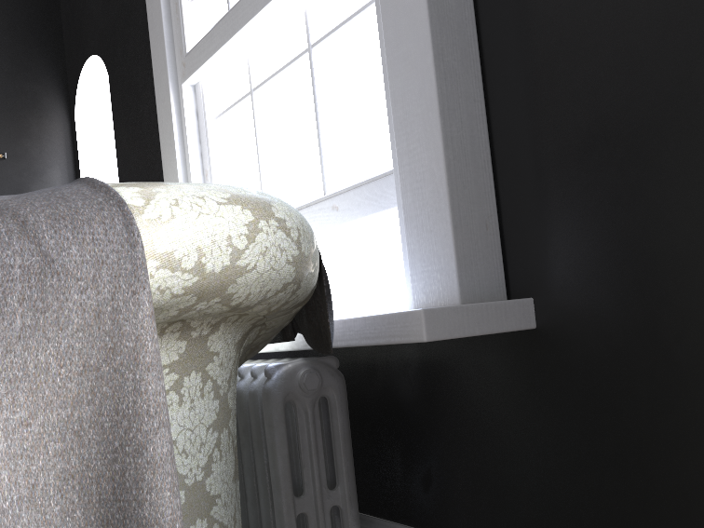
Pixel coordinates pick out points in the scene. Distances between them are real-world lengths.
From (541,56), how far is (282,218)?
784 mm

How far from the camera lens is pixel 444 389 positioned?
2.08 meters

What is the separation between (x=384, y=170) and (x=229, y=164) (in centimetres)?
104

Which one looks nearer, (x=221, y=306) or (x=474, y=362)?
(x=221, y=306)

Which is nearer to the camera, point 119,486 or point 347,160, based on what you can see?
point 119,486

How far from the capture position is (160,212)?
107 centimetres

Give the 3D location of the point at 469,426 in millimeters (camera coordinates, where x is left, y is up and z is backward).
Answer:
(-287, -395, -2002)

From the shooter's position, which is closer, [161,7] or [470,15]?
[470,15]

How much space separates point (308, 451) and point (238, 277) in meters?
1.07

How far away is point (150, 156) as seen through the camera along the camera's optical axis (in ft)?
13.0

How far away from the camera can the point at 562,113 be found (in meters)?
1.70

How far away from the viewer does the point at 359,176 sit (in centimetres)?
232

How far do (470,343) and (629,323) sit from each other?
48 centimetres

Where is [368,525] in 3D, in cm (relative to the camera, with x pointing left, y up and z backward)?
(-5, -77, -241)

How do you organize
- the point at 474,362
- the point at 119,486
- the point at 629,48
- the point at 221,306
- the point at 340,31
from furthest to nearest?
the point at 340,31 > the point at 474,362 > the point at 629,48 > the point at 221,306 > the point at 119,486

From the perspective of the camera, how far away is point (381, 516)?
2367mm

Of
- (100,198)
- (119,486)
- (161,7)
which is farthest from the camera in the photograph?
(161,7)

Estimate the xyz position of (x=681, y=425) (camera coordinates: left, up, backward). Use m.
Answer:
(-0.59, -0.29, -1.49)

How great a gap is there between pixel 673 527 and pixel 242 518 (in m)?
1.20

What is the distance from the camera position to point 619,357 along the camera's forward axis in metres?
1.60

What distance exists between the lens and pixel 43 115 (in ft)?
17.1

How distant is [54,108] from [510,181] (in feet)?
13.6

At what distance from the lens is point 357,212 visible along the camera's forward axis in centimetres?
229
